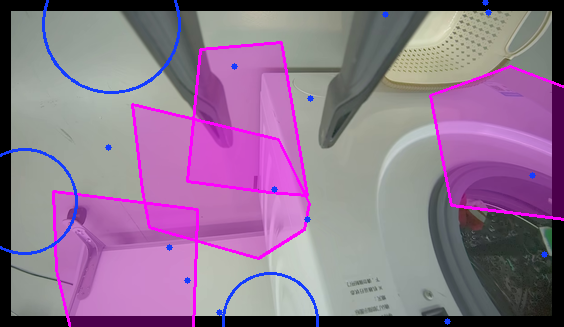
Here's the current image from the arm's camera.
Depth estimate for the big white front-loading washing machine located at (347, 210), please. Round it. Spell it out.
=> eight inches
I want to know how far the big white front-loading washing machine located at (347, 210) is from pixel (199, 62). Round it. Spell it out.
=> seven inches
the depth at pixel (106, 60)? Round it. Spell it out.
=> fifteen inches
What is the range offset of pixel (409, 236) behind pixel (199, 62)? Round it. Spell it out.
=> six inches
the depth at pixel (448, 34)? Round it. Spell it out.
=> seventeen inches
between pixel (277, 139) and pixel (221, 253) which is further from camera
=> pixel (221, 253)
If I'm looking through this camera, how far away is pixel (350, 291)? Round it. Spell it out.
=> six inches
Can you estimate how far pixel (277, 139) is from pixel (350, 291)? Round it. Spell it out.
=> eight inches
